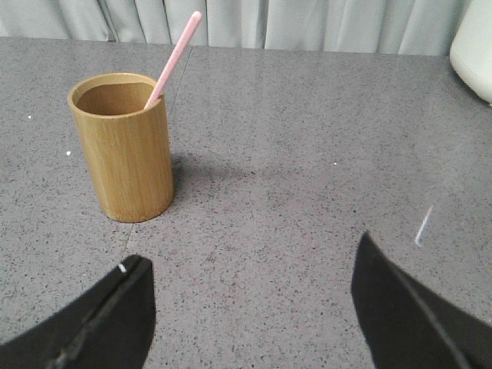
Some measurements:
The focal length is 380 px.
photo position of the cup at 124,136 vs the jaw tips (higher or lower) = higher
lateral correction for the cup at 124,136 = left
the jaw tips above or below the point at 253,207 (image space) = below
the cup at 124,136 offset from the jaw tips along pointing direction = 21.8 centimetres
